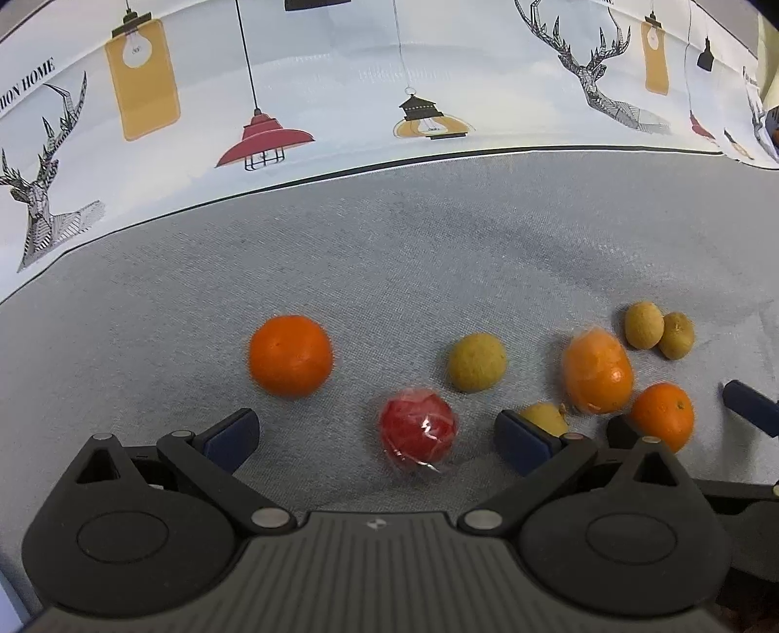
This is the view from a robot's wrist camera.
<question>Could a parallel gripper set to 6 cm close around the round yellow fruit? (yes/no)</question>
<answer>Yes.</answer>
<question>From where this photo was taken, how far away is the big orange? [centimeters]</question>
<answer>Roughly 14.5 cm.</answer>
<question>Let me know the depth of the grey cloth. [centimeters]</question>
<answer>Roughly 19.8 cm.</answer>
